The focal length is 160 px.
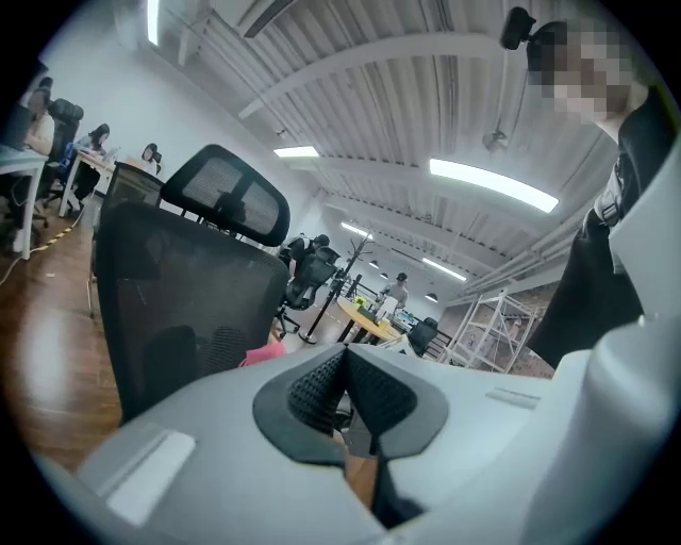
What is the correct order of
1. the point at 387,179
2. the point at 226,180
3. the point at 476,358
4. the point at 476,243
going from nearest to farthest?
the point at 226,180 < the point at 476,358 < the point at 387,179 < the point at 476,243

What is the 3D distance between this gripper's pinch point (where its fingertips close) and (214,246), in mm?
407

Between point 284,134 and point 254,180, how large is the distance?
2696mm

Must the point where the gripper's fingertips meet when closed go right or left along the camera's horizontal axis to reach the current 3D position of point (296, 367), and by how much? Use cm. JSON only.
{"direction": "left", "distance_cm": 3.3}

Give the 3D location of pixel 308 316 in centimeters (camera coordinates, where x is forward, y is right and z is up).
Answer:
(282.7, -64.8, -88.9)

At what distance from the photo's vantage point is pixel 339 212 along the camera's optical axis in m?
4.764

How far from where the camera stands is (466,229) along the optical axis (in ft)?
8.341

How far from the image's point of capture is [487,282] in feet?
9.643

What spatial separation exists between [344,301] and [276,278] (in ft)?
5.153

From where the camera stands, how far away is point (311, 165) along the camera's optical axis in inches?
123.99

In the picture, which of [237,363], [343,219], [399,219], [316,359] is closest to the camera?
[316,359]

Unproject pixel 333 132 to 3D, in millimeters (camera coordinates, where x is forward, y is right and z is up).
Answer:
(2159, -162, 2217)

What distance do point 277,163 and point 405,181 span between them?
304.3 cm

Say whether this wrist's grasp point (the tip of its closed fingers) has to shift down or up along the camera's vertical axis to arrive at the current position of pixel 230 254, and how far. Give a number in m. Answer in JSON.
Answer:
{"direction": "up", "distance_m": 0.088}

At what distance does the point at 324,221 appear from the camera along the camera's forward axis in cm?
490.7

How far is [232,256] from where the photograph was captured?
1.240 ft

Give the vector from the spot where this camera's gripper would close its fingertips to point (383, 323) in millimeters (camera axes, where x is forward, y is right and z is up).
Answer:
(1507, 415, -527)

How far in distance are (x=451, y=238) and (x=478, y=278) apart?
181.7 cm

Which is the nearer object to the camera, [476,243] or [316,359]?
[316,359]

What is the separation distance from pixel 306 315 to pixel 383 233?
3.184 m

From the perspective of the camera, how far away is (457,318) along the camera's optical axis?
4.091m

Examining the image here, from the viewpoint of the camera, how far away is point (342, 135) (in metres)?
2.160

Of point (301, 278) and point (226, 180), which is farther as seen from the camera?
point (301, 278)

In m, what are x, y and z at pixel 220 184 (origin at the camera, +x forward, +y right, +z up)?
(0.291, -0.281, 0.192)

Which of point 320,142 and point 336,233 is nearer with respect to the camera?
point 320,142

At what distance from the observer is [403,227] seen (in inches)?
134.21

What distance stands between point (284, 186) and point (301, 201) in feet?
2.292
